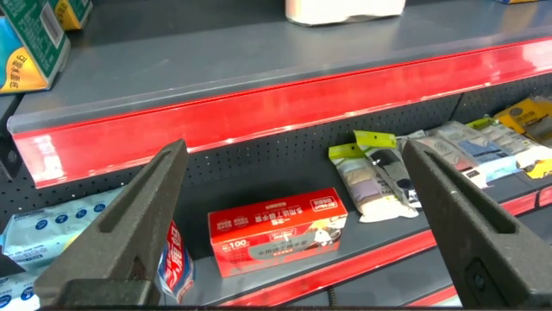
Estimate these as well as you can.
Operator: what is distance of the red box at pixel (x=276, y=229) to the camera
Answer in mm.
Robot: 474 mm
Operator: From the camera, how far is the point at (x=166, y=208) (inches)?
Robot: 4.1 in
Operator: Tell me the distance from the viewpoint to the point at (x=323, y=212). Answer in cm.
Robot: 49.7 cm
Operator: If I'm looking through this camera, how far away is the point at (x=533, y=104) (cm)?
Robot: 83.7 cm
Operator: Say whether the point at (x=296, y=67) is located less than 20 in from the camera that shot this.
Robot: Yep
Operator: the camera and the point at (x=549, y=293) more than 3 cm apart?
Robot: Yep
